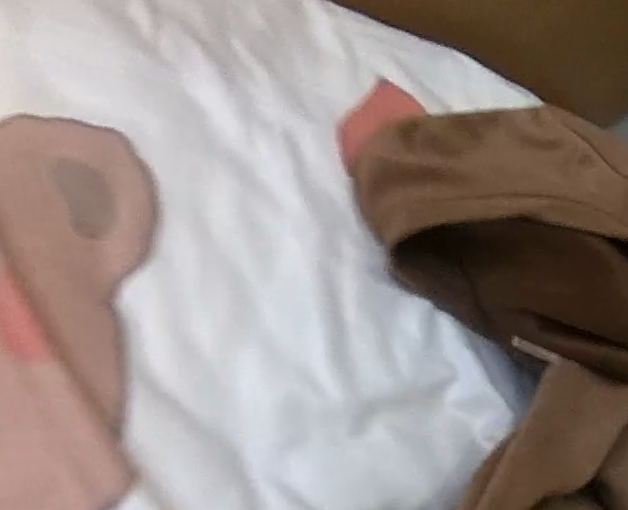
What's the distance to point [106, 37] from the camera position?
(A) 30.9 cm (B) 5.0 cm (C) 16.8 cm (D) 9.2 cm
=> A
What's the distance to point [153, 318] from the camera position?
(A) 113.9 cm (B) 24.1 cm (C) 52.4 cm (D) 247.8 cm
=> B
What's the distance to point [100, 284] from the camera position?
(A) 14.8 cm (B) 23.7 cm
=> B
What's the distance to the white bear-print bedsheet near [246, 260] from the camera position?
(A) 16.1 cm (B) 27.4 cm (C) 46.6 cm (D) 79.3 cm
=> B
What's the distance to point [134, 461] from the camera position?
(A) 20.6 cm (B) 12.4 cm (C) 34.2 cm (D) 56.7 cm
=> A
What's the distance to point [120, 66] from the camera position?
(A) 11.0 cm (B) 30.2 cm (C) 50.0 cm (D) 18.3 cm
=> B
